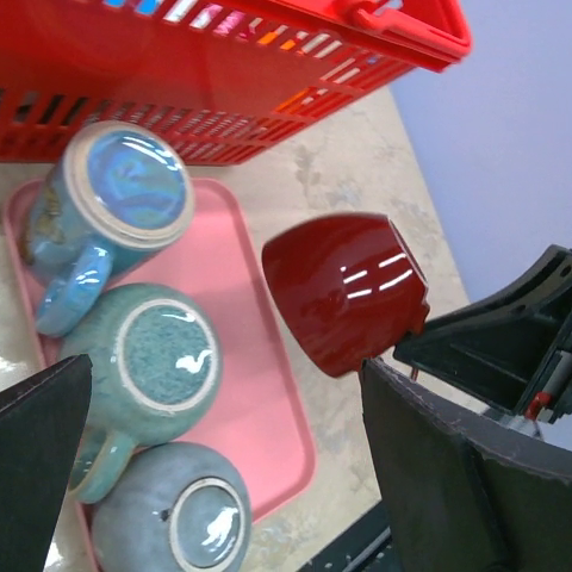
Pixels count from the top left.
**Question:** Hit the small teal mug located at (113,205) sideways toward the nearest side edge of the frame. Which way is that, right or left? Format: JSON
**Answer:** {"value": "left"}

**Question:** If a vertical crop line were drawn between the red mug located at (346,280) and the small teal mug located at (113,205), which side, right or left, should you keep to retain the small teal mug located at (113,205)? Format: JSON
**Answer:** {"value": "left"}

